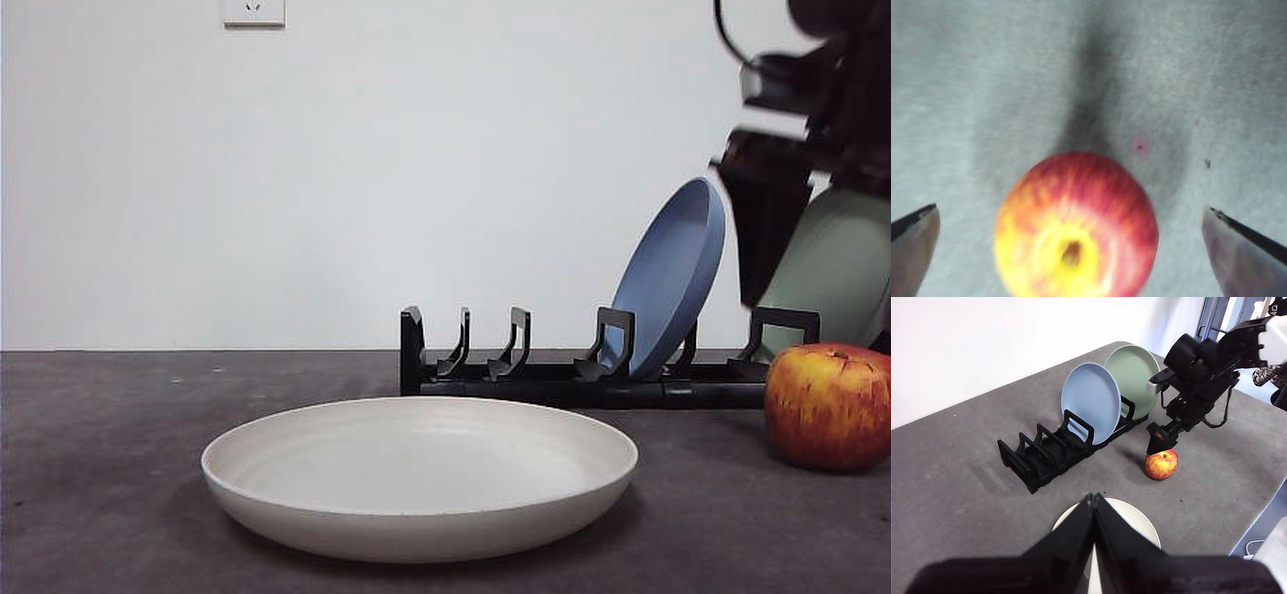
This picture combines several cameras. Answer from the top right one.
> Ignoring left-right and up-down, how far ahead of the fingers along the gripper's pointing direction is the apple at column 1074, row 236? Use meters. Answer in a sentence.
The gripper's remaining advance to be level with the apple at column 1074, row 236 is 0.015 meters.
